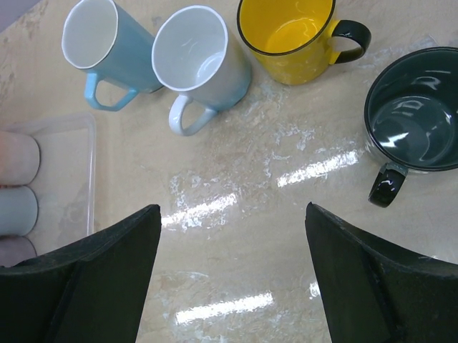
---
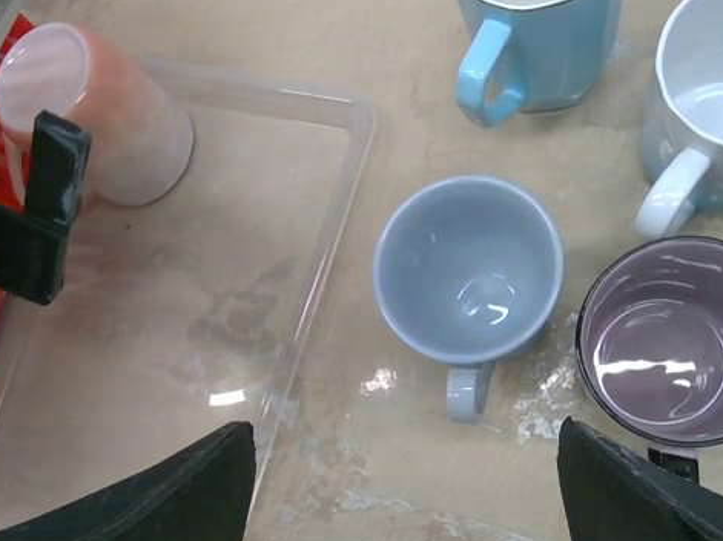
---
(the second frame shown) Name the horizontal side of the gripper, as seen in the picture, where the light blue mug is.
Right
